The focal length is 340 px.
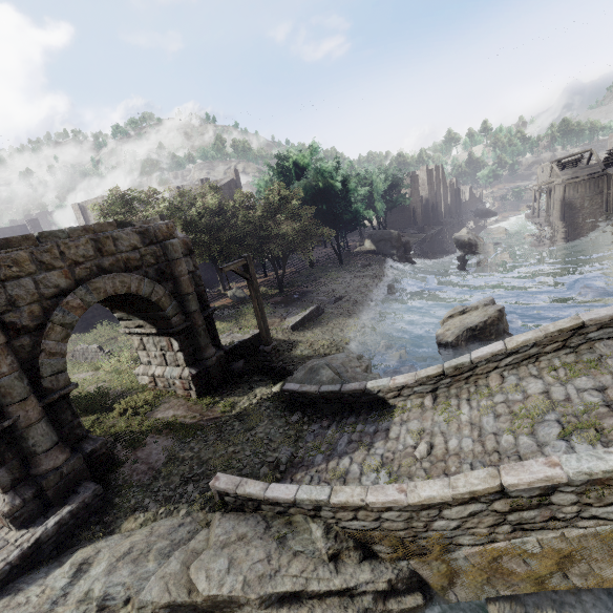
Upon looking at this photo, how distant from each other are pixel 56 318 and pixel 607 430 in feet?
36.7

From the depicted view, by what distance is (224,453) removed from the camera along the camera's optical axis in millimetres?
8942

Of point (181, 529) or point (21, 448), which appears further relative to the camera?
point (21, 448)

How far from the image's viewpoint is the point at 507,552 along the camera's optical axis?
16.0ft

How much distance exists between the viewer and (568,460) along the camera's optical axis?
169 inches

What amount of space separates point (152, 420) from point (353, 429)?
664cm

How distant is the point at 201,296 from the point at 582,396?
36.6 ft

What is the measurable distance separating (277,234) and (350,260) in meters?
18.1

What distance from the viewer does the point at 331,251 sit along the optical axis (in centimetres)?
5273

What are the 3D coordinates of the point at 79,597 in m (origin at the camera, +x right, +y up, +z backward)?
(-4.13, -5.29, -5.87)

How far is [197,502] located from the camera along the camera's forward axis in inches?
294

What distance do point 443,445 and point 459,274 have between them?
29.4 meters

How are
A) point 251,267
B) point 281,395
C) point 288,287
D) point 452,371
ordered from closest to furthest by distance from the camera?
point 452,371 < point 281,395 < point 251,267 < point 288,287

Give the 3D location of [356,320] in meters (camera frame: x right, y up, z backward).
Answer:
(3.01, -0.88, -20.56)

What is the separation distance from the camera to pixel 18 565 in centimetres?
636

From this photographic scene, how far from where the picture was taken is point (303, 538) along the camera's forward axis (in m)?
6.11

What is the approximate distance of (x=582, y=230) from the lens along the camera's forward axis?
43437 millimetres

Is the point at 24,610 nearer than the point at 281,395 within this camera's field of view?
Yes

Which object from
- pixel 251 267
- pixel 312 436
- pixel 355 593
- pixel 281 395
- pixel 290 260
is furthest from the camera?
pixel 290 260

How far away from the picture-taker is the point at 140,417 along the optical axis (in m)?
11.1

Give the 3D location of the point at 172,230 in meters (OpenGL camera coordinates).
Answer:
(-4.63, 2.62, -11.52)

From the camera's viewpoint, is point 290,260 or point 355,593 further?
point 290,260

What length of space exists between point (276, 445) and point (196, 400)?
14.2ft
